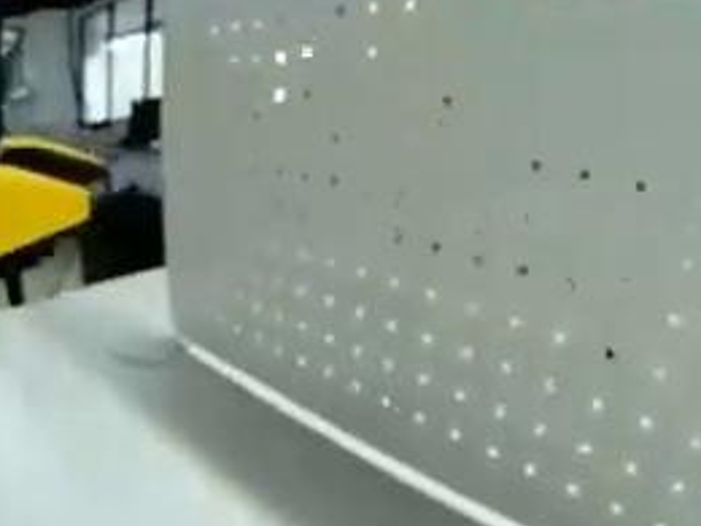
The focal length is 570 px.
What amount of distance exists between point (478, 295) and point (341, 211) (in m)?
0.10

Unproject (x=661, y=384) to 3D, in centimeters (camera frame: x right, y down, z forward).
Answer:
(13.7, 5.0, 22.1)

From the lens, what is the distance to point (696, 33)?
0.18 metres

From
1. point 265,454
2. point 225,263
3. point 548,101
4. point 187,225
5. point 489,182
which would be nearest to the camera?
point 548,101

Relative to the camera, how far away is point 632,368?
23.0cm

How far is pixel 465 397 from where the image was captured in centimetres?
30.1

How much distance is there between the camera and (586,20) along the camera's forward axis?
8.58 inches

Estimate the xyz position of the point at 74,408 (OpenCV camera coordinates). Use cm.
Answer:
(-22.1, 11.0, 40.7)

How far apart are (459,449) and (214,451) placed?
0.551 ft

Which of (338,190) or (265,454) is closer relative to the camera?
(338,190)

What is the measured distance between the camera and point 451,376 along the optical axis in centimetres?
30.5

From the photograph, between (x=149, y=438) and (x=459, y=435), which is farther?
(x=149, y=438)

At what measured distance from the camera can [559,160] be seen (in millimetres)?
241

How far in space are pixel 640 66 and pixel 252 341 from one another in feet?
1.10

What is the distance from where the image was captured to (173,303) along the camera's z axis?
1.698 feet

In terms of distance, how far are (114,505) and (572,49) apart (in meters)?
0.35

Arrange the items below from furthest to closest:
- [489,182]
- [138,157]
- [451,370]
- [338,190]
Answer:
[138,157] > [338,190] > [451,370] > [489,182]

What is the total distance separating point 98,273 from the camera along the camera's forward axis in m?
2.63

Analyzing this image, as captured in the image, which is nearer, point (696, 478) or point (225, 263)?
point (696, 478)

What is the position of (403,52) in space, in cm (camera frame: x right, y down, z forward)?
(2.7, -11.3, 29.0)

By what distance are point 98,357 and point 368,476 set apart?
29.6 centimetres

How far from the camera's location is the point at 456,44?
26.6 cm

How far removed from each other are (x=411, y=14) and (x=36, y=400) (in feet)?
1.31
